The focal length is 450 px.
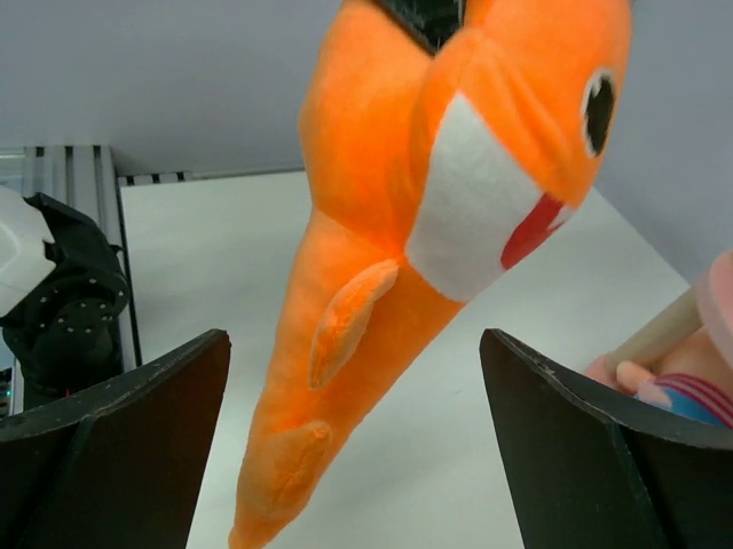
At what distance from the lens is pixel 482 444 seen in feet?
1.351

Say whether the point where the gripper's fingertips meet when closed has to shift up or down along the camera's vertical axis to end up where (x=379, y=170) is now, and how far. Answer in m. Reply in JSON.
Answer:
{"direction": "up", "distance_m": 0.052}

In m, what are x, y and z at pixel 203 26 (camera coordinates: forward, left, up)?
(0.500, 0.184, 0.284)

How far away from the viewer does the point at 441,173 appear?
0.395ft

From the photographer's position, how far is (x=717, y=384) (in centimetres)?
38.2

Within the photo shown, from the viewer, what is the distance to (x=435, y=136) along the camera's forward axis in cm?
11.8

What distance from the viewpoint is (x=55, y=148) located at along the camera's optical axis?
536 mm

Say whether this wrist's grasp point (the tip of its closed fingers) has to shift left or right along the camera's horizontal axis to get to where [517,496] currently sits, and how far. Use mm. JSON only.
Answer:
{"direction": "right", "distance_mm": 43}

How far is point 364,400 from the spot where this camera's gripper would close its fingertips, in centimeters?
2.2

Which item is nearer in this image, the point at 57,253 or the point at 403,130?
the point at 403,130

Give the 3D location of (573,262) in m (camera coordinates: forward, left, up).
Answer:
(0.605, -0.280, 0.021)

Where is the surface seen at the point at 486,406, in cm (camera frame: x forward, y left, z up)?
(43.8, -11.7, -12.6)

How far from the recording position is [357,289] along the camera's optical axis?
13.0cm

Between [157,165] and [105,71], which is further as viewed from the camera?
[157,165]

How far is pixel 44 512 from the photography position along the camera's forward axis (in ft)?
0.205

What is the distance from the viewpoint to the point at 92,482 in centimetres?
7.3

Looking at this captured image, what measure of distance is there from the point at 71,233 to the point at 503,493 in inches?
15.42

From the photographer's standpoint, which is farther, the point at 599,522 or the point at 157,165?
the point at 157,165

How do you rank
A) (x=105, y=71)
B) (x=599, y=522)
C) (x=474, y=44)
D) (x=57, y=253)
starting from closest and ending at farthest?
(x=599, y=522) → (x=474, y=44) → (x=57, y=253) → (x=105, y=71)

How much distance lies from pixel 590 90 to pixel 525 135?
0.024 meters

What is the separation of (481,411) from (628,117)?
54.7 centimetres

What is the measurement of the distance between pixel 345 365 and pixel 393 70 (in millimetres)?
93

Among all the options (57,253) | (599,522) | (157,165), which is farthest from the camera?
(157,165)

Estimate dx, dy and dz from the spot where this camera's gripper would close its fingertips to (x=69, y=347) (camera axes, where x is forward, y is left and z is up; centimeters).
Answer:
(15.9, 20.2, -2.8)

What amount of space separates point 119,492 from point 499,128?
0.115 meters

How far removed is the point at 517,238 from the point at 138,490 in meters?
0.113

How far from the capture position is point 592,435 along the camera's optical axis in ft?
0.258
